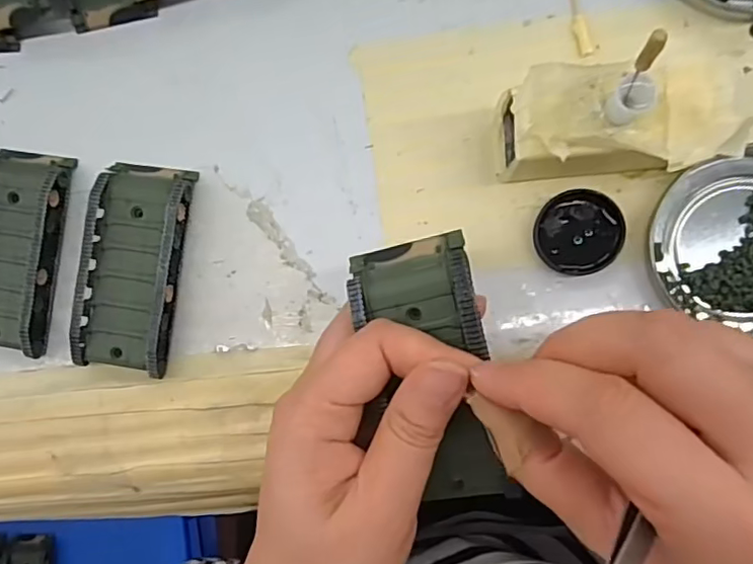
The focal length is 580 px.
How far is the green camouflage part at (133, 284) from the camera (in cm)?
27.0
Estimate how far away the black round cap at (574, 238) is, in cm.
24.6
